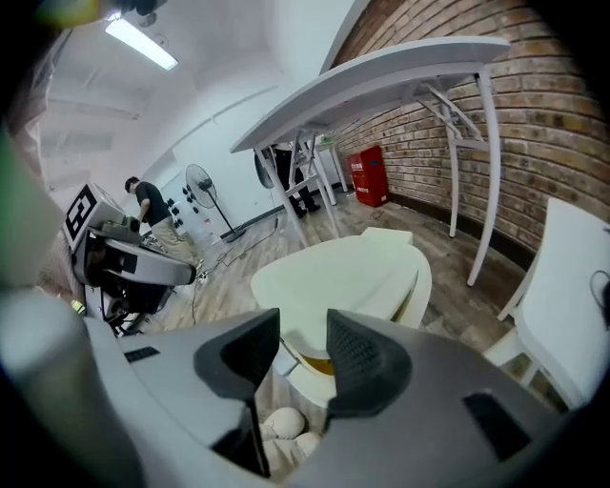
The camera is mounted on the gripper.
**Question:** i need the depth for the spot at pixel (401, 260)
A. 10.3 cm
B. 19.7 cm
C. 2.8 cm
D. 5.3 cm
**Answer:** B.

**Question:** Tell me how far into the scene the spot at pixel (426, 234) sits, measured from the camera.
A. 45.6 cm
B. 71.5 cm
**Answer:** B.

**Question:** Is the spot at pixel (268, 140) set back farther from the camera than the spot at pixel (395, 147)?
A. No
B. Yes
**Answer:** A.

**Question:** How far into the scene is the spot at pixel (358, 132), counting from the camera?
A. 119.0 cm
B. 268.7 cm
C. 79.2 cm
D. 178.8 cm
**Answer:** A.

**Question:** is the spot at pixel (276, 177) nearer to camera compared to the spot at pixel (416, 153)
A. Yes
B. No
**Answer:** A.

